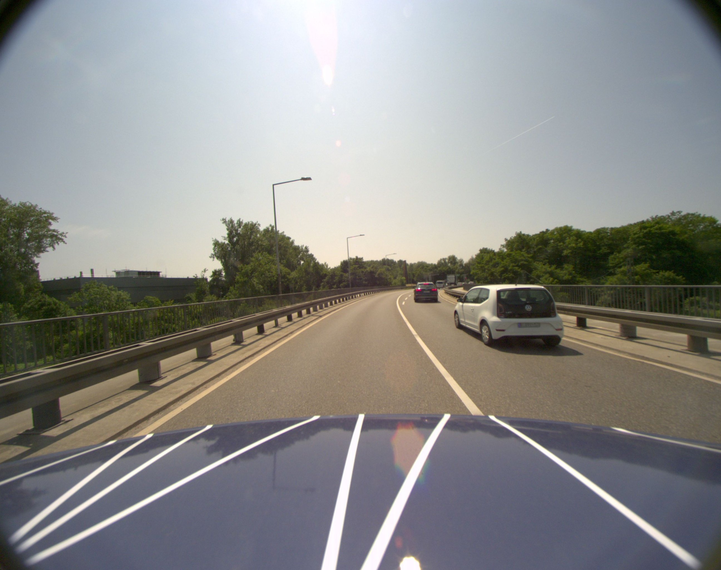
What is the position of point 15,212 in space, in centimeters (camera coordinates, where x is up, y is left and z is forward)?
(1714, 7921, 5795)

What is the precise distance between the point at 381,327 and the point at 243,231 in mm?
81299

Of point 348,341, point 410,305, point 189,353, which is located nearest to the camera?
point 189,353

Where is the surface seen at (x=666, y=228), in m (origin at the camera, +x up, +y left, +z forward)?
(14.17, -73.19, 60.84)

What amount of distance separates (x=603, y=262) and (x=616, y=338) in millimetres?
85374

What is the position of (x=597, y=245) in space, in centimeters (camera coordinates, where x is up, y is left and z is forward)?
(1223, -6865, 7393)

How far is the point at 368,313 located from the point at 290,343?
7.21 meters

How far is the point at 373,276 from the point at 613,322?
5562 cm

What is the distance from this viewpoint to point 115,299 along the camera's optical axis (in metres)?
49.9

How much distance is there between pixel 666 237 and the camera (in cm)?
5997

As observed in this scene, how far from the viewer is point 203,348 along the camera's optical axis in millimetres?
4940

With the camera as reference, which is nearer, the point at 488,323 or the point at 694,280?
the point at 488,323

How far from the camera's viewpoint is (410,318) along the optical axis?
1216cm

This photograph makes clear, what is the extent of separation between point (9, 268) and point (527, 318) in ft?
320

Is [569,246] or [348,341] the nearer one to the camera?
[348,341]

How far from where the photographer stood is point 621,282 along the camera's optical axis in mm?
51250

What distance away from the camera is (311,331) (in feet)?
30.2

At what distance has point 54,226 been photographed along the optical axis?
71398 mm

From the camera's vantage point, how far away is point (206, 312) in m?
9.55

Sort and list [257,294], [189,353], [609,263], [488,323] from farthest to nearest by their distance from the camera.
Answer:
[609,263] > [257,294] > [488,323] > [189,353]

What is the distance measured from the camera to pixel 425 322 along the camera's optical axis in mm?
10883

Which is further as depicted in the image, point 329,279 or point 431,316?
point 329,279

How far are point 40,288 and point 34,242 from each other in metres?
12.1
